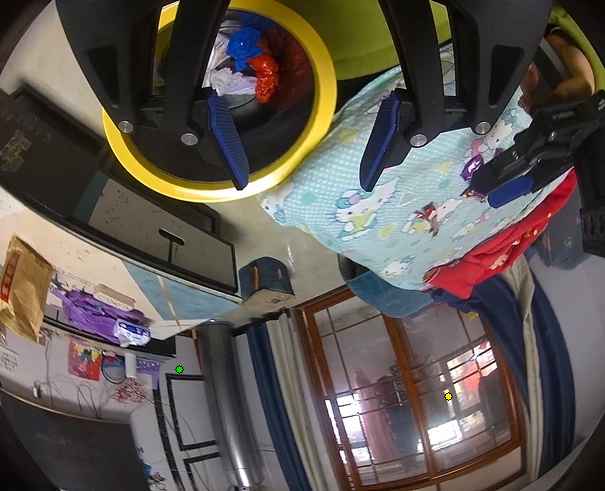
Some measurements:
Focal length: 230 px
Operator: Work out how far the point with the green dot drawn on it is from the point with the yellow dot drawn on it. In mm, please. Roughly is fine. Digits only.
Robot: 2466
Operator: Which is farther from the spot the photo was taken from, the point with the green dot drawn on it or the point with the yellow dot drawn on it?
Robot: point with the green dot drawn on it
